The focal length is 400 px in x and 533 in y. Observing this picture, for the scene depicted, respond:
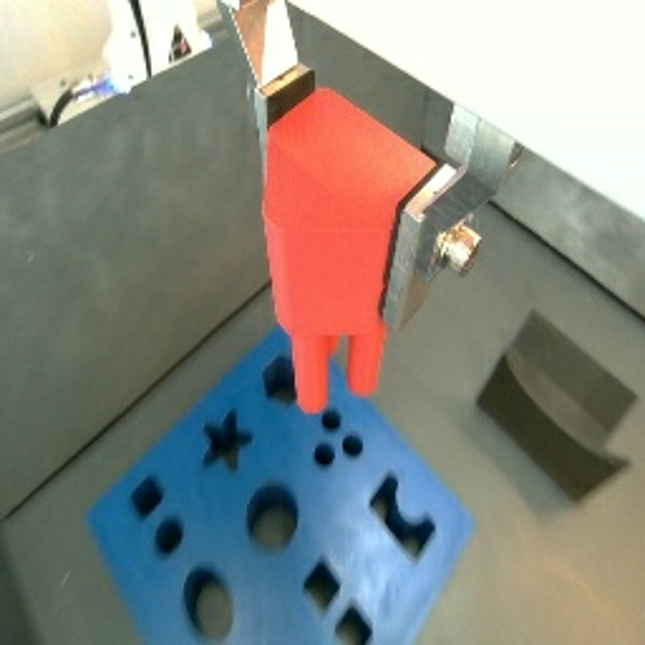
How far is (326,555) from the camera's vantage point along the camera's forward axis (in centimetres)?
30.8

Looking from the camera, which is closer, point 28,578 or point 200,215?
point 28,578

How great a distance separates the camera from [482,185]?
0.313ft

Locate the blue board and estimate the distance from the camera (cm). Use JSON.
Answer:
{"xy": [341, 525], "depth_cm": 31.9}

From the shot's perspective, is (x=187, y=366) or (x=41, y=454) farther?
(x=187, y=366)

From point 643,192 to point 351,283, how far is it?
7.9cm

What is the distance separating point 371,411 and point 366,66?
359 mm

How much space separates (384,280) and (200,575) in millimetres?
271

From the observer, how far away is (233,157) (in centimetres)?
43.8

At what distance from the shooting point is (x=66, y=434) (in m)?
0.37

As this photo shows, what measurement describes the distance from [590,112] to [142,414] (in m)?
0.43

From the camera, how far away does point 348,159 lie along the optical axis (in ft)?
0.42

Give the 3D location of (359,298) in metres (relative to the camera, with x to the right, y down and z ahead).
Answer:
(0.015, -0.007, 0.136)

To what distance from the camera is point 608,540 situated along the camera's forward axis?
0.37 metres

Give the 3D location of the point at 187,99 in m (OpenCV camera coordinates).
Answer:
(-0.122, -0.162, 0.376)

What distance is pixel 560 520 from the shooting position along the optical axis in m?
0.37

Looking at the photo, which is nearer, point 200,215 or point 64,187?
point 64,187

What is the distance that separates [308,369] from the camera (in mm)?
171
